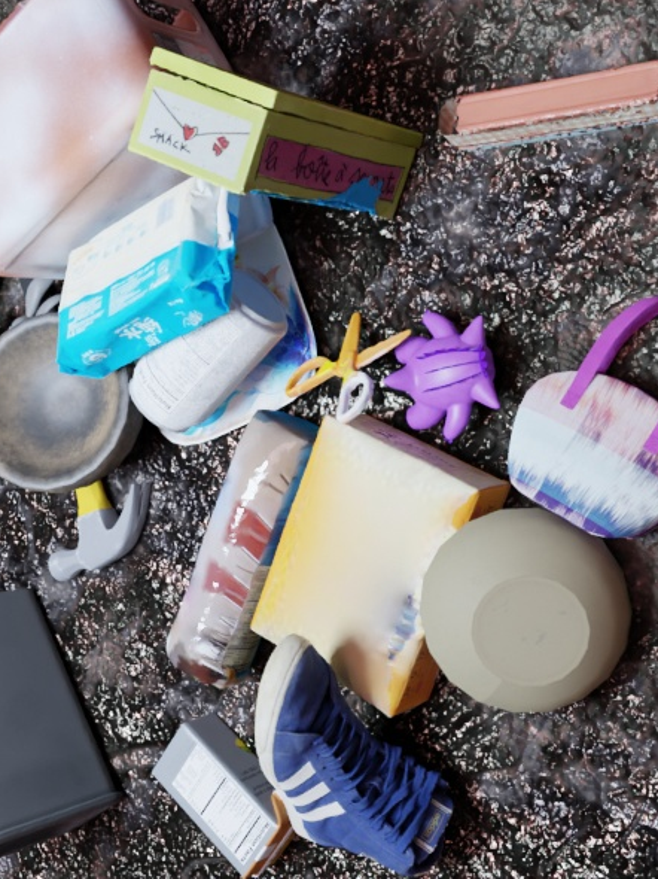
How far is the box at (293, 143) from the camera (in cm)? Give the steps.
Edge pixels: (140, 103), (403, 189)
Physical size parallel to the image plane ≈ 21.3 cm
Apparent size = √((403 − 140)² + (189 − 103)²) = 277 px
Focal length ≈ 1370 px
Distance = focal length × physical size ÷ apparent size = 1370 × 21.3 ÷ 277 = 105.3 cm
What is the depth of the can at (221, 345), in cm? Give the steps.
Edge pixels: (144, 417), (277, 294)
Physical size parallel to the image plane ≈ 15.2 cm
Apparent size = √((277 − 144)² + (417 − 294)²) = 181 px
Distance = focal length × physical size ÷ apparent size = 1370 × 15.2 ÷ 181 = 115.0 cm
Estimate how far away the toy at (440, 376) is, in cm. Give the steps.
Edge pixels: (446, 318), (446, 441)
Physical size parallel to the image plane ≈ 9.5 cm
Apparent size = 441 − 318 = 123 px
Distance = focal length × physical size ÷ apparent size = 1370 × 9.5 ÷ 123 = 105.8 cm
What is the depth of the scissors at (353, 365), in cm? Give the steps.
Edge pixels: (401, 331), (346, 422)
Physical size parallel to the image plane ≈ 8.5 cm
Apparent size = √((401 − 346)² + (422 − 331)²) = 106 px
Distance = focal length × physical size ÷ apparent size = 1370 × 8.5 ÷ 106 = 109.9 cm
